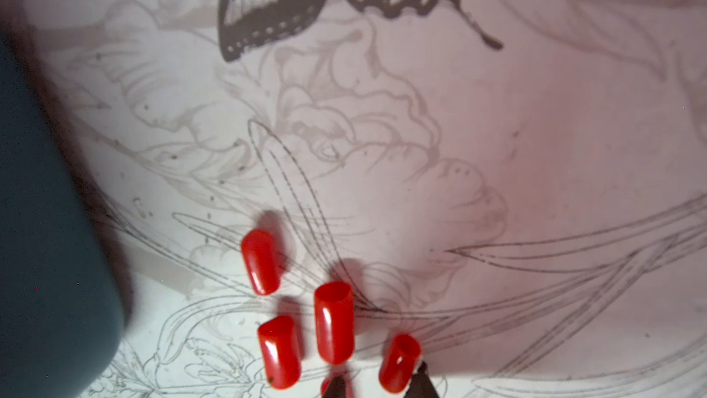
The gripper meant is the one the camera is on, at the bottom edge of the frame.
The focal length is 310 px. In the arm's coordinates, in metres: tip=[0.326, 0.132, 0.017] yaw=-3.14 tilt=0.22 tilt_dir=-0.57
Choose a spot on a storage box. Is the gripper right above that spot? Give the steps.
Storage box: pixel (21, 234)
Going straight down, the gripper lands at: (383, 382)
Gap right in the image ≈ -0.093 m
Gap up in the image ≈ 0.049 m
Image right, in the arm's axes = (cos(yaw), sin(yaw)) = (cos(-3.14), sin(-3.14)) = (-1.000, -0.002)
Image up, in the arm's axes = (-sin(yaw), cos(yaw)) = (0.002, -1.000)
Move = gap right × image right + gap up × image up = -0.093 × (-1.000, -0.002) + 0.049 × (0.002, -1.000) = (0.093, -0.049) m
New position = tip + move = (0.326, 0.132) + (0.093, -0.049) = (0.419, 0.083) m
Distance to move = √(0.093² + (-0.049)²) = 0.105 m
Lined up (within 0.02 m)? 0.105 ≥ 0.02, so no
